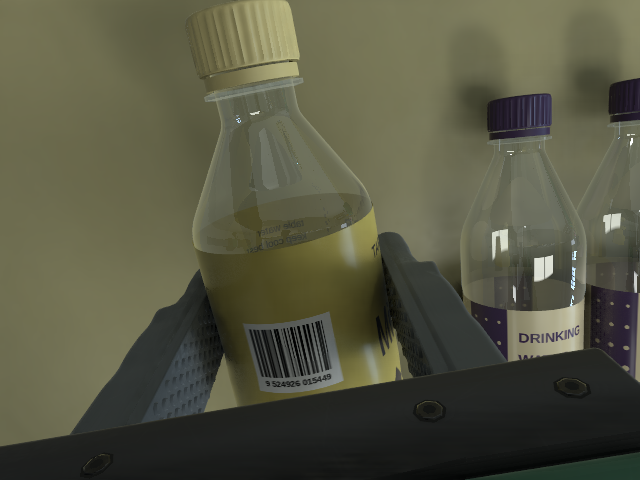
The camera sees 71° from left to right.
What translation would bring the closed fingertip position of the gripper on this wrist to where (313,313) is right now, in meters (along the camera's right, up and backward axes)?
(0.005, -0.006, 0.059)

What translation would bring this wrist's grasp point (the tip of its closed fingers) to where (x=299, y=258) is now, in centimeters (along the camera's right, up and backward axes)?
(0.1, 0.9, 6.4)

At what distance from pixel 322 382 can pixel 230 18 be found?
4.12 inches

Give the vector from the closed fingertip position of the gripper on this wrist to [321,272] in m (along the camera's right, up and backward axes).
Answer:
(0.007, 0.005, 0.061)

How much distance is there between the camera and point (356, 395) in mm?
72

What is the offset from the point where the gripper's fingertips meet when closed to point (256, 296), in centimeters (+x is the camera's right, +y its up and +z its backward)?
(-1.1, -0.1, 6.0)

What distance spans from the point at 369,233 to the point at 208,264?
4.9cm

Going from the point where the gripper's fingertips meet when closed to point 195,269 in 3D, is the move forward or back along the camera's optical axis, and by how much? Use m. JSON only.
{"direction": "forward", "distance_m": 0.101}

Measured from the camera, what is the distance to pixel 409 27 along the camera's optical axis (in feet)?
0.85

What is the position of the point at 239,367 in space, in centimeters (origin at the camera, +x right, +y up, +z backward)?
(-2.5, -4.0, -14.1)

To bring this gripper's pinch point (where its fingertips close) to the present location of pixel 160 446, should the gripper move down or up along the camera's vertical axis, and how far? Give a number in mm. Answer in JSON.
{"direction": "down", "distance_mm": 17}

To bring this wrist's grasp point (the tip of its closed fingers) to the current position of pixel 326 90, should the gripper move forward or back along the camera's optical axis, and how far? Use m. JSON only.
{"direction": "forward", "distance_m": 0.080}

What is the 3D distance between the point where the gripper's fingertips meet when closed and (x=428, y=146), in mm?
133

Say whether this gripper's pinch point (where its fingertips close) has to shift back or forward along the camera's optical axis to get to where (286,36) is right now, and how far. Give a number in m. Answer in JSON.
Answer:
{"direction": "back", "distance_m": 0.060}

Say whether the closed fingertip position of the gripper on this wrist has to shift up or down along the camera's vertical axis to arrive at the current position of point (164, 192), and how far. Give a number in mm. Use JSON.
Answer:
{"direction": "up", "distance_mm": 44}

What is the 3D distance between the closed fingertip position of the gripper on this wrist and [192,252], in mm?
124

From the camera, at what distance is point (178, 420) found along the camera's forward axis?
0.07m

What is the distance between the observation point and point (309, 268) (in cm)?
12.3

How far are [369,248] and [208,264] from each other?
48mm

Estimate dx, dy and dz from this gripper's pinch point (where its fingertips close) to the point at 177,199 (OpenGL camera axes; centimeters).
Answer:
(-8.2, 4.0, -9.3)
